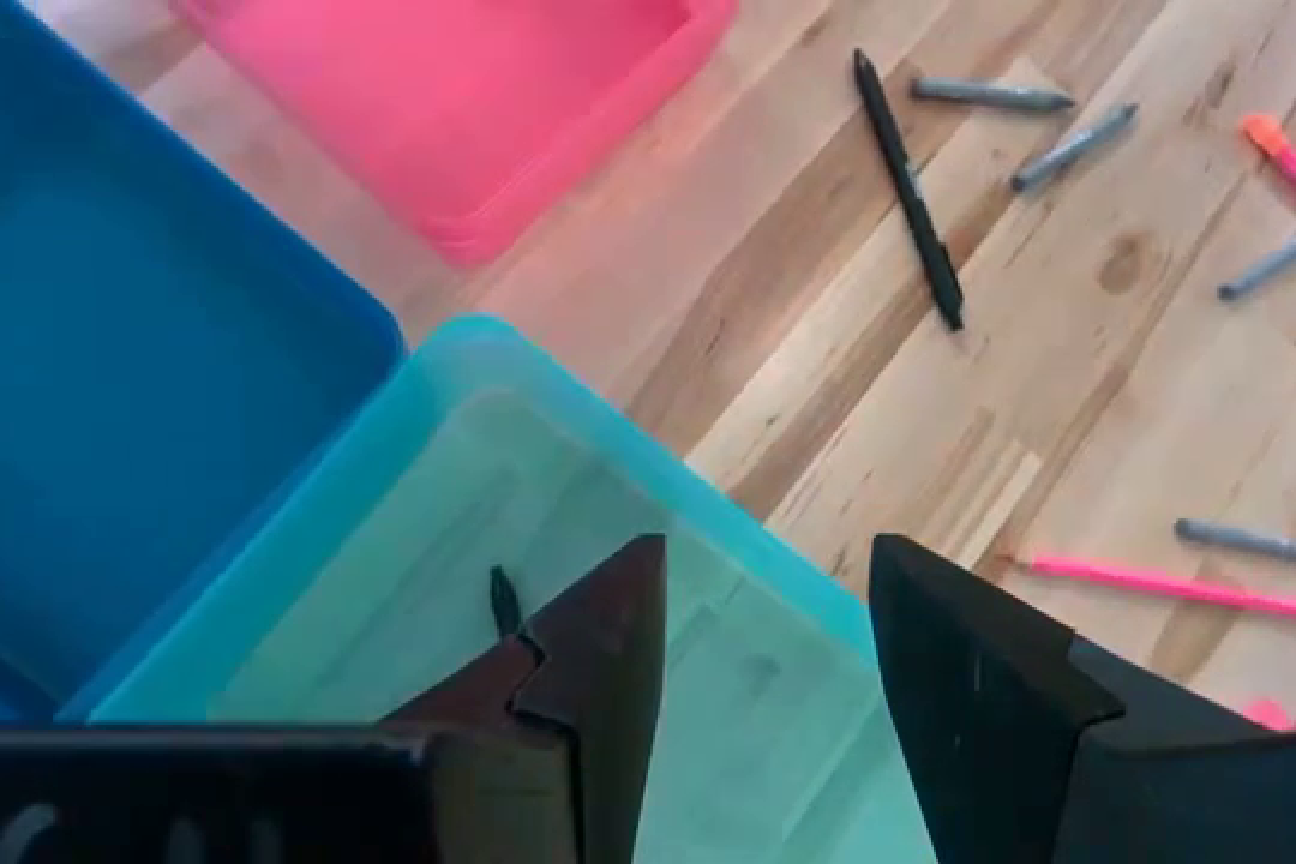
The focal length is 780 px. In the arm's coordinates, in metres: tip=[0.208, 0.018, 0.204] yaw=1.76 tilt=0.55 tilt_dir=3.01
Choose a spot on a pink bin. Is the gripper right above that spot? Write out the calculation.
Pink bin: pixel (469, 97)
Where the gripper would land: (637, 575)
Offset right in the picture ≈ -0.077 m
Offset up in the picture ≈ 0.207 m
Picture right, in the arm's axes = (cos(yaw), sin(yaw)) = (cos(1.76), sin(1.76)) = (-0.188, 0.982)
Picture up, in the arm's axes = (-sin(yaw), cos(yaw)) = (-0.982, -0.188)
Move = offset right × picture right + offset up × picture up = -0.077 × (-0.188, 0.982) + 0.207 × (-0.982, -0.188) = (-0.189, -0.115) m
Target = tip + move = (0.208, 0.018) + (-0.189, -0.115) = (0.019, -0.097) m
Distance to move = √((-0.189)² + (-0.115)²) = 0.221 m
Lined up (within 0.02 m)? 0.221 ≥ 0.02, so no
